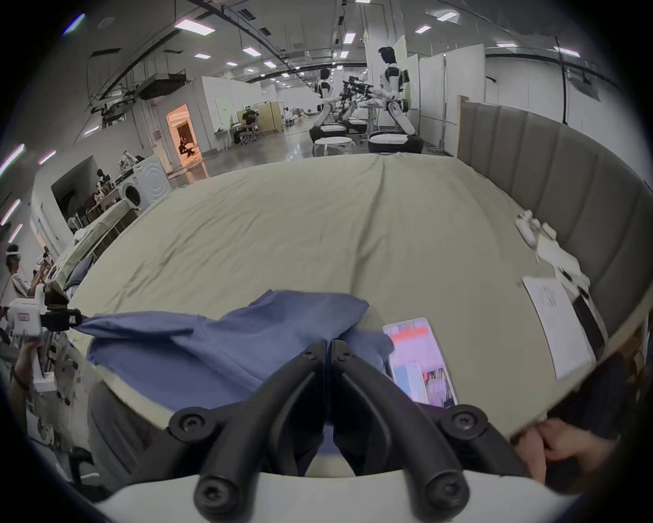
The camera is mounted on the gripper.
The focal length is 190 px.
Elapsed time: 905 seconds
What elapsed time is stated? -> The stated elapsed time is 905 seconds.
Give me the range from the camera to point x=195, y=231. Measure in inches. Reply in plain English. -> Roughly 19.7 inches.
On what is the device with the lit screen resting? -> The device is resting on the bed with the pale green sheet.
Find out if point x=248, y=221 is farther than 15 inches from the camera
Yes or no? -> Yes
Find the depth of point x=385, y=289. Measure in inches. Reply in plain English. -> Around 11.4 inches.
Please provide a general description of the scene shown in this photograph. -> The photograph shows a bed with a pale green sheet and a grey upholstered headboard inside a large, brightly lit indoor space. A crumpled blue cloth, a device with a lit screen and some white papers lie on the bed, with black gripper fingers in the foreground. Robots and white partitions are visible in the background.
Estimate the camera's range to the phone at x=418, y=360. Measure in inches. Reply in plain English. -> Estimated at 7.8 inches.
